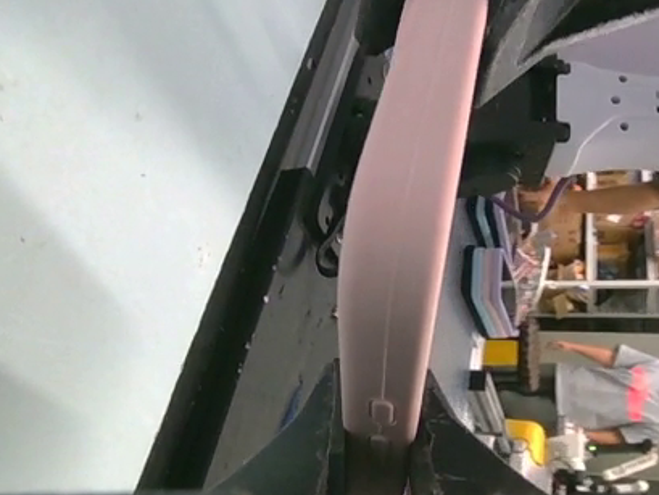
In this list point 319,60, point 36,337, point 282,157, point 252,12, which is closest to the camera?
point 36,337

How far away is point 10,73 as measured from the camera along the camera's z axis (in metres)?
0.224

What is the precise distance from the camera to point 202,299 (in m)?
0.314

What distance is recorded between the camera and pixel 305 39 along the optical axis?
429 millimetres

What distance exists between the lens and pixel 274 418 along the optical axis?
1.195ft

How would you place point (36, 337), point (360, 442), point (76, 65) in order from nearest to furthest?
point (360, 442) → point (36, 337) → point (76, 65)

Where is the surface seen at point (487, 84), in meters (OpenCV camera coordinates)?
(0.031, -0.032, 0.122)

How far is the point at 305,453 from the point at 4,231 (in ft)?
0.569

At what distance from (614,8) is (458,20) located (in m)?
0.079

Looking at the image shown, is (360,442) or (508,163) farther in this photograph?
(508,163)

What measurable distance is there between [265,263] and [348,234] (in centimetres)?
29.6

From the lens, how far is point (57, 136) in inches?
9.42

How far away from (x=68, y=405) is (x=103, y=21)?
15.0 centimetres

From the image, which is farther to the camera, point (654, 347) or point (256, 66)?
point (654, 347)

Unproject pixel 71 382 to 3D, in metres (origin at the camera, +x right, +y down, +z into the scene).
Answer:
(-0.095, 0.050, 0.239)

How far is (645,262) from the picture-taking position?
413.8 centimetres

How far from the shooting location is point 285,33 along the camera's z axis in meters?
0.403

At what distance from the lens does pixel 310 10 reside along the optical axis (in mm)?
435

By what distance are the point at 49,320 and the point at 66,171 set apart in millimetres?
55

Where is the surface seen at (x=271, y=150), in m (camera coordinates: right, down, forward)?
(-0.034, -0.057, 0.383)

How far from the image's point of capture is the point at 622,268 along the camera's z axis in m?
4.226

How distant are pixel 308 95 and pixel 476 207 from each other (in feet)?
1.494
